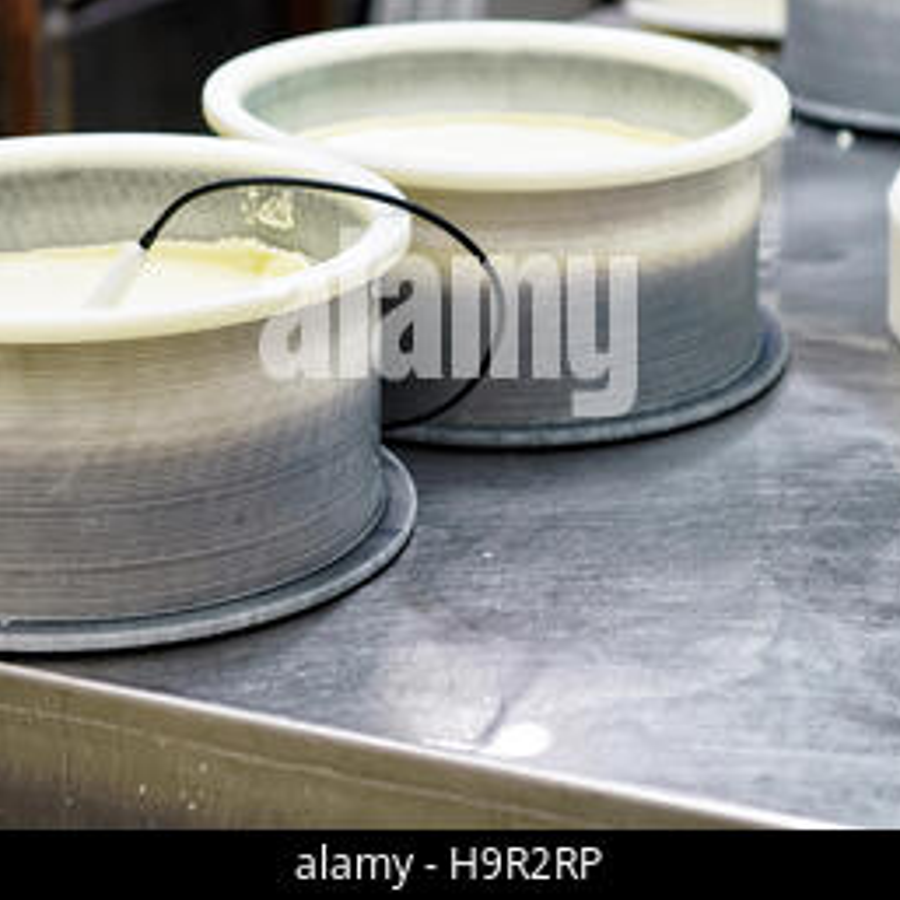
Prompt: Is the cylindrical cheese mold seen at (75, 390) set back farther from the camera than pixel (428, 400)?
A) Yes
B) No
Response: B) No

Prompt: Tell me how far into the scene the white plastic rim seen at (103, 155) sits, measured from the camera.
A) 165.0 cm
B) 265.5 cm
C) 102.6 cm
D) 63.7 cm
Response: A) 165.0 cm

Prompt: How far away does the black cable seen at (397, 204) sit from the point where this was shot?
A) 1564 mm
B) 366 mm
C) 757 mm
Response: A) 1564 mm

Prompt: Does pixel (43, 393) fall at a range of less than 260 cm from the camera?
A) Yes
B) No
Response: A) Yes

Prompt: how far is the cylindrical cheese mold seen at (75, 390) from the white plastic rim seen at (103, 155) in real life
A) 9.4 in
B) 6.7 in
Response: A) 9.4 in

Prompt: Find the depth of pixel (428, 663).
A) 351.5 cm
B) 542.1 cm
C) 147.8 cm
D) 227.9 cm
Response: C) 147.8 cm

